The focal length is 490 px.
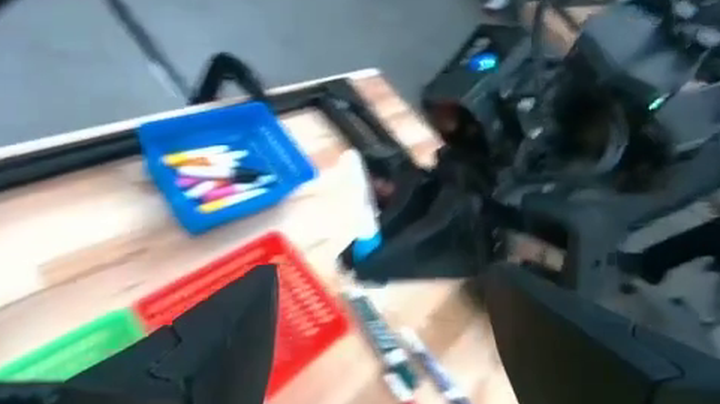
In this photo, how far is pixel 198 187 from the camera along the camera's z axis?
0.483 metres

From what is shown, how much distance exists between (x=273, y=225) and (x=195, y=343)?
466 millimetres

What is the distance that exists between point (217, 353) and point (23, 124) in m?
1.648

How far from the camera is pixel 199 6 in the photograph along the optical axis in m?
2.165

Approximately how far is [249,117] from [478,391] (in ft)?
1.300

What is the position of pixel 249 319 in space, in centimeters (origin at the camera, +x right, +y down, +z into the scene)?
(-1.9, 2.0, 8.1)

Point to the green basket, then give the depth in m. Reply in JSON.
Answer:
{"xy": [63, 352], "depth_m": 0.309}

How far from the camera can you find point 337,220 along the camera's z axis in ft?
1.910

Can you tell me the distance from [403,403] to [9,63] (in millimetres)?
1648

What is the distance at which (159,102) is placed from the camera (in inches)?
67.04

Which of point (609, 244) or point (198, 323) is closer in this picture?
point (198, 323)

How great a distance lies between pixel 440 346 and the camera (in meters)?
0.547

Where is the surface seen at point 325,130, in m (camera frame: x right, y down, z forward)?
(-0.048, -0.098, 0.672)

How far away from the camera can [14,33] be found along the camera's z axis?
1550 millimetres

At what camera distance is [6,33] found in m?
1.532

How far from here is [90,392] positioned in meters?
0.039

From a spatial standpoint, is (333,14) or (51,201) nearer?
(51,201)

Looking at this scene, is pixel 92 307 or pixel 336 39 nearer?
pixel 92 307
